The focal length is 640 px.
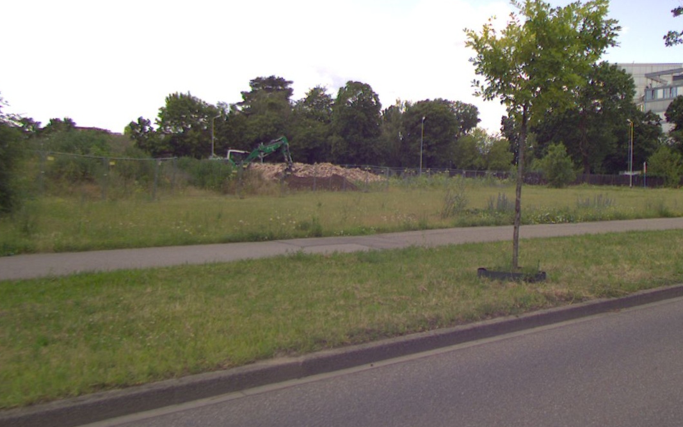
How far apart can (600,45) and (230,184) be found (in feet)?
102

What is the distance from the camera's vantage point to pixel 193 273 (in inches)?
367

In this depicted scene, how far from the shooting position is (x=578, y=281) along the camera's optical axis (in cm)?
842

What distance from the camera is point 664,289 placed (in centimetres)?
832

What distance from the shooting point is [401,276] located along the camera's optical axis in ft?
29.0

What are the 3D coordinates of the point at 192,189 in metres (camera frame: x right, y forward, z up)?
(-8.39, 37.49, 1.36)

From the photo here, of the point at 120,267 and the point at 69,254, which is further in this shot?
the point at 69,254

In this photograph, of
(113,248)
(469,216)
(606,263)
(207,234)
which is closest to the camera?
(606,263)

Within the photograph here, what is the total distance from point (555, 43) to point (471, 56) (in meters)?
1.26

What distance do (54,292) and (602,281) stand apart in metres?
6.86

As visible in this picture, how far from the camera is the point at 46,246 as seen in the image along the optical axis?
1169cm

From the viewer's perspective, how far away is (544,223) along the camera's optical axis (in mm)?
18893

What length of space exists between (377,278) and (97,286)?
138 inches

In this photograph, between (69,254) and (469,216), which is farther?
(469,216)

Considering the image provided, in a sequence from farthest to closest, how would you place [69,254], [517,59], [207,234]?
1. [207,234]
2. [69,254]
3. [517,59]

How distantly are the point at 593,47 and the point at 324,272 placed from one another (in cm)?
502

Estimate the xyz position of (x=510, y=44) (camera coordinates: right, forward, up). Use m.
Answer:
(2.39, 8.70, 2.29)

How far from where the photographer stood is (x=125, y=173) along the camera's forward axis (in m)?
32.9

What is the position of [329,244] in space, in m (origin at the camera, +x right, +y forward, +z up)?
(-0.22, 13.23, -0.60)

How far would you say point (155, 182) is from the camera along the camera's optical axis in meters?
34.5

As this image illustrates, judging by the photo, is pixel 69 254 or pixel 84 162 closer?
pixel 69 254

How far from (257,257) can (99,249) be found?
336 centimetres

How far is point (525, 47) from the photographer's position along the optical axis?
28.4 feet
